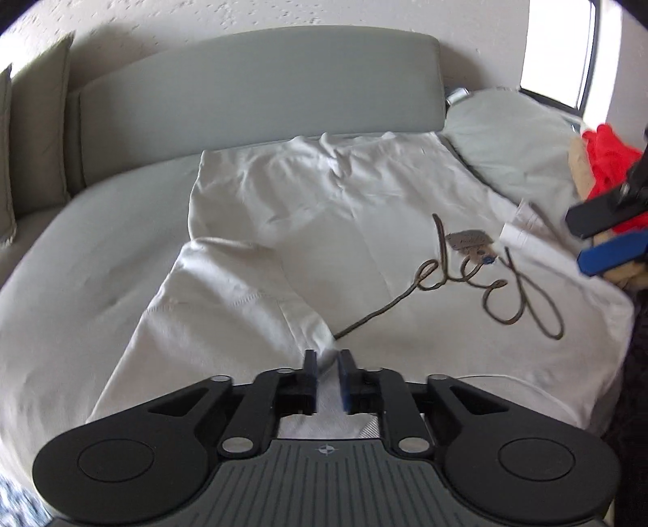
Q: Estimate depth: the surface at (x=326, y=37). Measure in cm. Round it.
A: approximately 46 cm
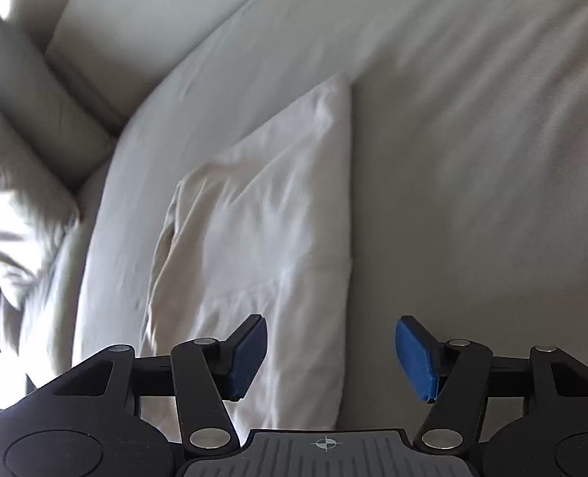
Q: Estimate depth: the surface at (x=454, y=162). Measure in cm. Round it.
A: approximately 17 cm
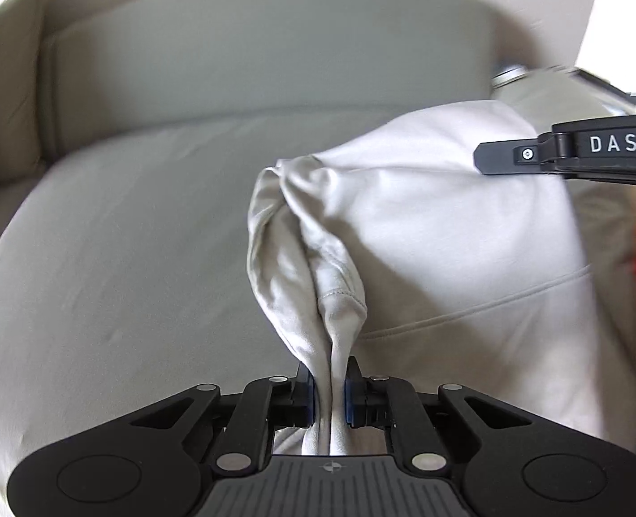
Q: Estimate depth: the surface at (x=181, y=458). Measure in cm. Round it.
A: approximately 5 cm
